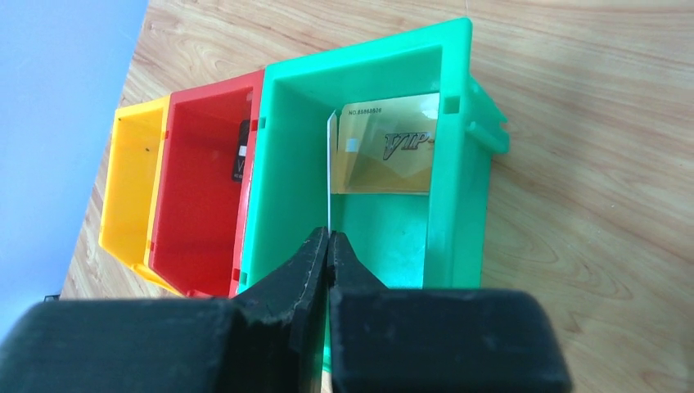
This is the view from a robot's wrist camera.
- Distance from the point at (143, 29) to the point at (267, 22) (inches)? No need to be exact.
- 12 inches.
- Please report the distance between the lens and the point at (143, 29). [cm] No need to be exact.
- 54 centimetres.
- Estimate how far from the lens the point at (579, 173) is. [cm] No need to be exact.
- 17 centimetres.
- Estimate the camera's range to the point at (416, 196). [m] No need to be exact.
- 0.22 metres.
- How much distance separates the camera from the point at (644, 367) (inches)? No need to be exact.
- 6 inches.
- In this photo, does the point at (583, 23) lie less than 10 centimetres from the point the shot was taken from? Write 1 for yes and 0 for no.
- 0
